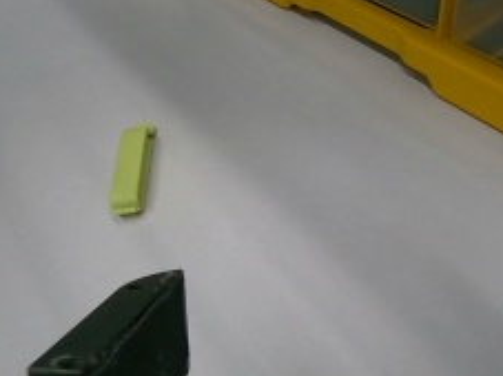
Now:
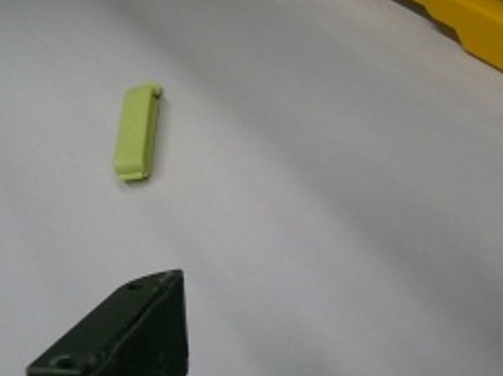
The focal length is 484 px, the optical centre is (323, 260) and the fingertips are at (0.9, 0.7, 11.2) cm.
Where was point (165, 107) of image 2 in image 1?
[158, 146]
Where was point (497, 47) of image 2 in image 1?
[464, 93]
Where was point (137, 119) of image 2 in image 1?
[132, 158]
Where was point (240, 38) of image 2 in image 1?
[230, 82]
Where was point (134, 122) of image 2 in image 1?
[129, 160]
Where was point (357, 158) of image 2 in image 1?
[338, 194]
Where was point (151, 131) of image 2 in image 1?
[146, 169]
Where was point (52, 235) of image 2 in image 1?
[50, 265]
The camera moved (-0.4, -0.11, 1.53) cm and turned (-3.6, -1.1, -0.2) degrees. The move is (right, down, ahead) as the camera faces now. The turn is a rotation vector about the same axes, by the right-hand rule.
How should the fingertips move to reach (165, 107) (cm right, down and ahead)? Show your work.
Match in image 1: (158, 146)
Lens distortion: small
With the camera's turn undone = (158, 146) rotated by (3.6, 1.1, 0.2) degrees = (166, 114)
Disparity in y = 114 - 107 = 7 px, too small to triangulate
Depth by eye ~ 24.3 cm
Right of the camera = (x - centre x) * depth / focal length = (165 - 323) * 24.3 / 484 = -7.9 cm
Down from the camera = (y - centre y) * depth / focal length = (107 - 260) * 24.3 / 484 = -7.7 cm
From the fingertips = (right, down, depth) - fingertips = (-7.9, -7.7, 24.3) - (0.9, 0.7, 11.2) = (-8.8, -8.4, 13.1) cm
Would the fingertips close on that exact spot? no
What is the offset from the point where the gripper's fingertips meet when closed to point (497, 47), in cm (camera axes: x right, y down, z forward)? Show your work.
Match in image 1: (464, 93)
Lens distortion: small
With the camera's turn undone = (464, 93) rotated by (3.6, 1.1, 0.2) degrees = (478, 58)
Disparity in x = 478 - 497 = -19 px
Pixels from centre = 478 - 323 = 155 px
Depth = (focal length * move right - pixels from centre * move ahead) / disparity = (484 * (-0.4) - 155 * 1.53) / (-19) = (-193.6 - 237.15) / (-19) = -430.75 / (-19) = 22.7 cm
Right of the camera ~ 8.3 cm
Down from the camera ~ -10.1 cm
From the fingertips = (right, down, depth) - fingertips = (8.3, -10.1, 22.7) - (0.9, 0.7, 11.2) = (7.4, -10.8, 11.5) cm
Would the fingertips close on that exact spot? no
